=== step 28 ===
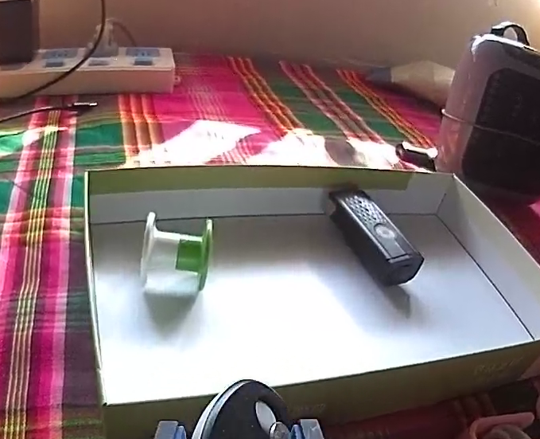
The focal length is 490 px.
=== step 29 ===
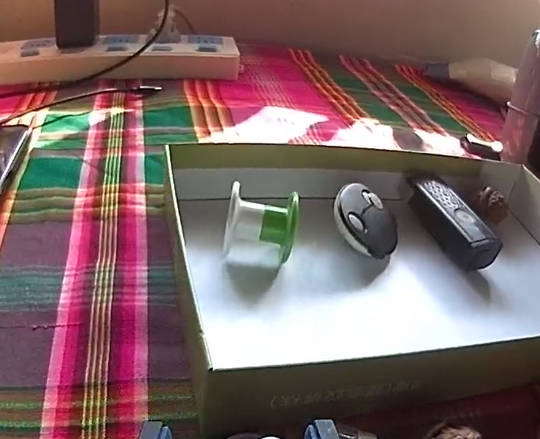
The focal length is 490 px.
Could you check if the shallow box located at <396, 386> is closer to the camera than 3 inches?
no
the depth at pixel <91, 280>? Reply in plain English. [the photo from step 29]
Depth: 8.2 inches.
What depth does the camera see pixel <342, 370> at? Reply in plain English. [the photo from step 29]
Its depth is about 5.8 inches.
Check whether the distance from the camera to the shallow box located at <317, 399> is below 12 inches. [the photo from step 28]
yes
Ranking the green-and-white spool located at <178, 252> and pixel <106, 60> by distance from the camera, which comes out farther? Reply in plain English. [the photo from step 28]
My answer is pixel <106, 60>.
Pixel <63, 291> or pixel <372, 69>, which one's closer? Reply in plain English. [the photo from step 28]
Pixel <63, 291> is the nearer one.
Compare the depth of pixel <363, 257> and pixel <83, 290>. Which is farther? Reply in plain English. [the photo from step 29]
Pixel <363, 257> is the farther one.
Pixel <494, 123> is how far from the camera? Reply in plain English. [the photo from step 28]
The camera is 13.9 inches from pixel <494, 123>.
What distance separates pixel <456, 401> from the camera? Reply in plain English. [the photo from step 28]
Approximately 8.3 inches.
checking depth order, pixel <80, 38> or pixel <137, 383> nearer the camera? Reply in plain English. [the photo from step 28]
Pixel <137, 383>, it seems.
